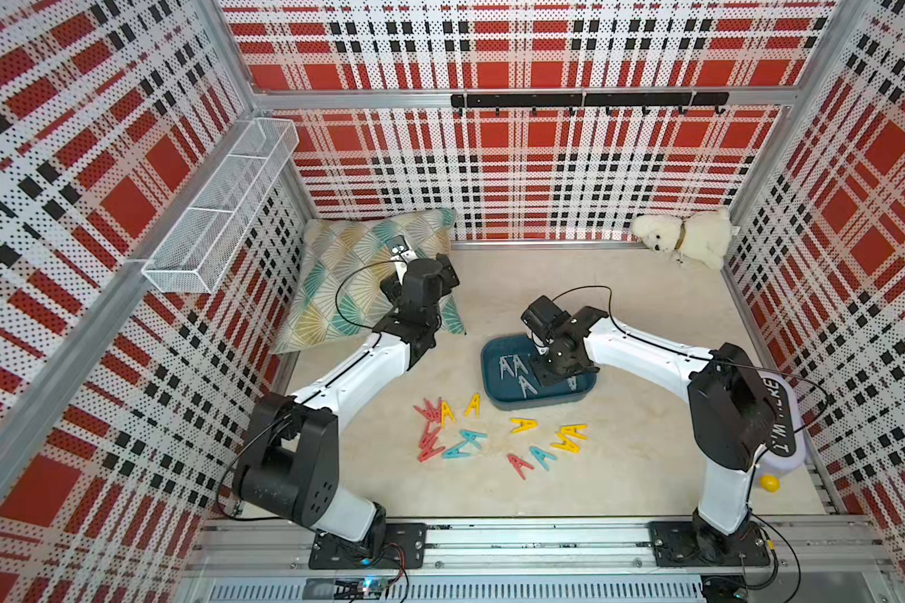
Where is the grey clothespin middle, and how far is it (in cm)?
(526, 386), 94.4 cm
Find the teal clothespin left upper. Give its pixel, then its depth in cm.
(471, 435), 87.6 cm
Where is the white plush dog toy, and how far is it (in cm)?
(704, 238), 116.0 cm
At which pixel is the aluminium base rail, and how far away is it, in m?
(802, 571), 0.663 m
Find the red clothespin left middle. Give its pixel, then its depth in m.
(427, 438), 0.869 m
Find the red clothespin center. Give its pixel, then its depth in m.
(517, 462), 0.842 m
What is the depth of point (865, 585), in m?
0.717
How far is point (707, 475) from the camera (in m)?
0.596
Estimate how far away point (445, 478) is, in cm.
83.4
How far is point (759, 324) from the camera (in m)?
1.109
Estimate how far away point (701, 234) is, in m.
1.157
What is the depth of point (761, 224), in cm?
109.9
